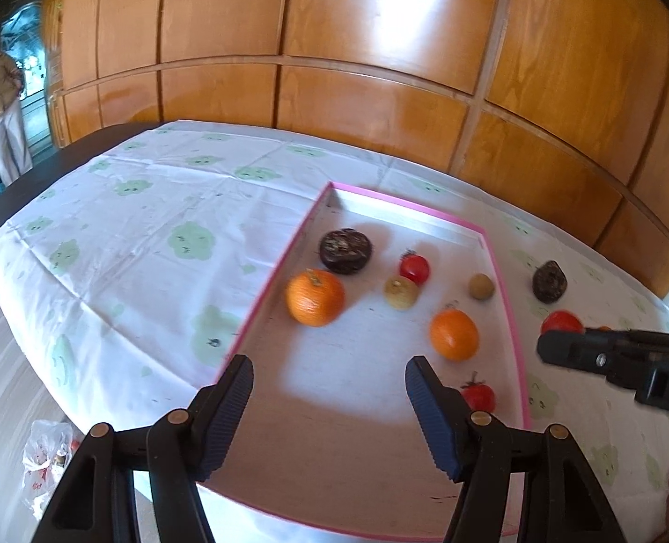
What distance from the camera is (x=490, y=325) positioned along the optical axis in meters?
0.229

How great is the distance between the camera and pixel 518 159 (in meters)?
0.436

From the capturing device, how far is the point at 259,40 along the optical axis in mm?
439

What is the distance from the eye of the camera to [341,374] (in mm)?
178

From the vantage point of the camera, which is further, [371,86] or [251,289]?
[371,86]

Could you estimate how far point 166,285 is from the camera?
0.696 feet

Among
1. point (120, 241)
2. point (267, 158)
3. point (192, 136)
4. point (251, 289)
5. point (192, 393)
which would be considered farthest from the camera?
point (192, 136)

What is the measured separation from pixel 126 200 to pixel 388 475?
410 mm

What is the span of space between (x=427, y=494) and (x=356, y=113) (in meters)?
0.572

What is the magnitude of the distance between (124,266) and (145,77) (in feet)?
2.371

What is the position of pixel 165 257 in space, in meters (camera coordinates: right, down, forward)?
(-0.157, -0.015, 0.236)

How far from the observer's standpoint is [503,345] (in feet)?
0.654

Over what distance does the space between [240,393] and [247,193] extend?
283 mm

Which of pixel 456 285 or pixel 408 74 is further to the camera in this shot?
pixel 408 74

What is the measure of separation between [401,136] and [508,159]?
213mm

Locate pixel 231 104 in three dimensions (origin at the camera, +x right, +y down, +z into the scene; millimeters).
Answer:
(-234, -388, 553)

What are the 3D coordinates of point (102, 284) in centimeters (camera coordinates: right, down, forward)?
(-21.0, 1.0, 19.9)

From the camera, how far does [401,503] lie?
0.120 m

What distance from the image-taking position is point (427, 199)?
0.394 metres

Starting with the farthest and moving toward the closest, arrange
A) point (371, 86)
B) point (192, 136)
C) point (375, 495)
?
point (192, 136), point (371, 86), point (375, 495)

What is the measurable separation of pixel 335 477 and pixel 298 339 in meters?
0.095

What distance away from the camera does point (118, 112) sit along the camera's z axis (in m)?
0.639

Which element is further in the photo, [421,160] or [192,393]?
[421,160]
